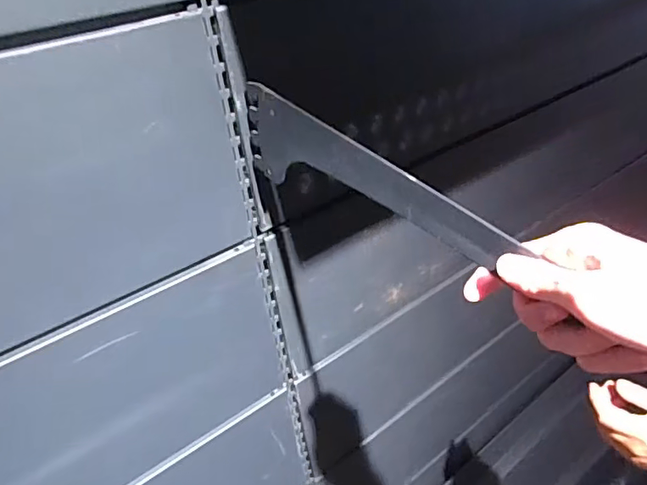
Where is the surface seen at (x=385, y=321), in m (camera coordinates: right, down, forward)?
(0.100, 0.126, 0.847)

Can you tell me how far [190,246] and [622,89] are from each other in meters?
1.04

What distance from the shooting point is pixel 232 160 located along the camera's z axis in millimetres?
566

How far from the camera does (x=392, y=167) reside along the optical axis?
386 mm

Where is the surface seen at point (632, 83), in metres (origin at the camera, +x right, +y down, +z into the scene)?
(0.686, -0.353, 1.146)

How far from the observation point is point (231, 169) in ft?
1.87

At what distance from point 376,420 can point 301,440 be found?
0.524 feet

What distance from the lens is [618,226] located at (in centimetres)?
139.5

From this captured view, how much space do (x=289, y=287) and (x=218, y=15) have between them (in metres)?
0.33

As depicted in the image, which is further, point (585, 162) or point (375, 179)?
point (585, 162)

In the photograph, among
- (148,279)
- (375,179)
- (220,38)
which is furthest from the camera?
(148,279)

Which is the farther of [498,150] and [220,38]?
[498,150]

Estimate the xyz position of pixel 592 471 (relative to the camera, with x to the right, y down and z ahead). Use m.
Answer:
(0.743, 0.632, 1.420)

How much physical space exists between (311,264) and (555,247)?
42.4 cm

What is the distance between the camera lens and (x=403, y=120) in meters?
0.69

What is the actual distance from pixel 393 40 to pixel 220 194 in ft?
0.91

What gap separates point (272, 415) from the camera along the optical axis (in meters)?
0.79

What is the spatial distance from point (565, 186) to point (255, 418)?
2.974ft

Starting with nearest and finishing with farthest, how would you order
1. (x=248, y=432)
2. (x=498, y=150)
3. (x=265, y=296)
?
(x=265, y=296) → (x=248, y=432) → (x=498, y=150)

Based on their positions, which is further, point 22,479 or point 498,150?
point 498,150

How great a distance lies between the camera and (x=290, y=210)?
0.64 meters

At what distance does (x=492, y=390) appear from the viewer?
128.3 cm

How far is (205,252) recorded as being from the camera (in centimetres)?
60.1
